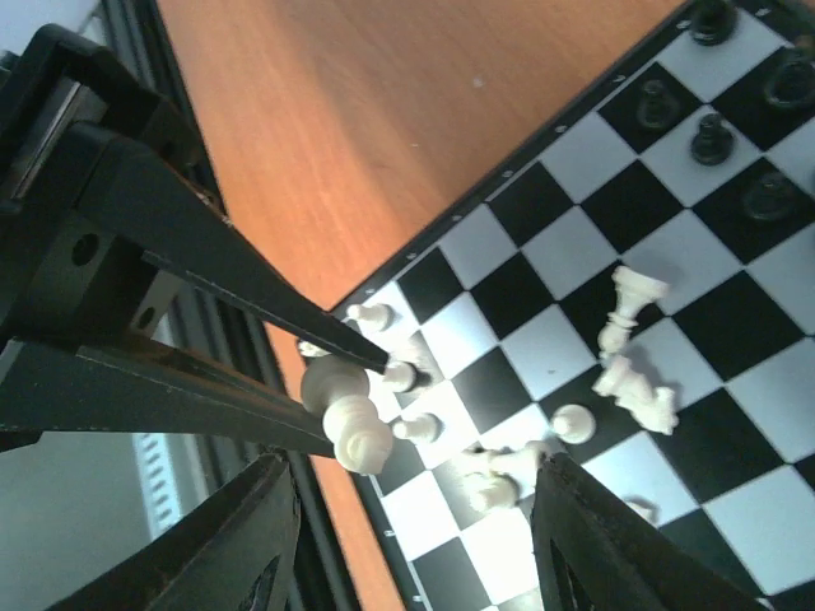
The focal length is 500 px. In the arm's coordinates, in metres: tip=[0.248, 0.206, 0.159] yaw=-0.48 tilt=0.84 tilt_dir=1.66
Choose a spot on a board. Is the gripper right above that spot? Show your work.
Board: pixel (502, 298)
Going straight down, the gripper lands at: (581, 451)
Offset right in the picture ≈ -0.032 m
Offset up in the picture ≈ 0.069 m
Picture right, in the arm's axes = (cos(yaw), sin(yaw)) = (cos(-0.48), sin(-0.48)) = (0.887, -0.462)
Picture up, in the arm's axes = (-sin(yaw), cos(yaw)) = (0.462, 0.887)
Move = offset right × picture right + offset up × picture up = -0.032 × (0.887, -0.462) + 0.069 × (0.462, 0.887) = (0.003, 0.076) m
New position = tip + move = (0.248, 0.206) + (0.003, 0.076) = (0.251, 0.282) m
Distance to move = √(0.003² + 0.076²) = 0.076 m
Lined up (within 0.02 m)? 0.076 ≥ 0.02, so no
